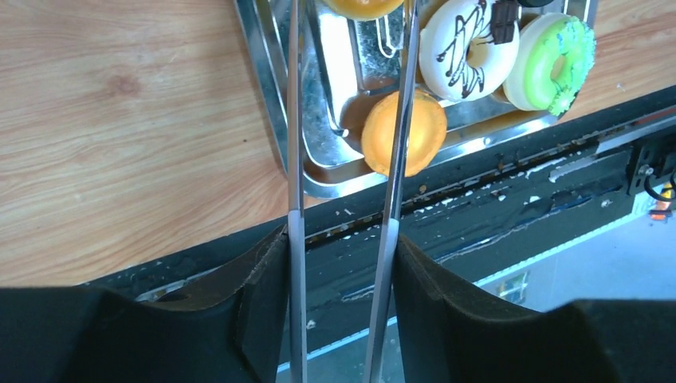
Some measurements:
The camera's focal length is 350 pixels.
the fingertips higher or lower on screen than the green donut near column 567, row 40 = Lower.
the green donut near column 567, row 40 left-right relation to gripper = Right.
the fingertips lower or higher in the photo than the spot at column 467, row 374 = Higher.
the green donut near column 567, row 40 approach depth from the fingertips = 6 inches.
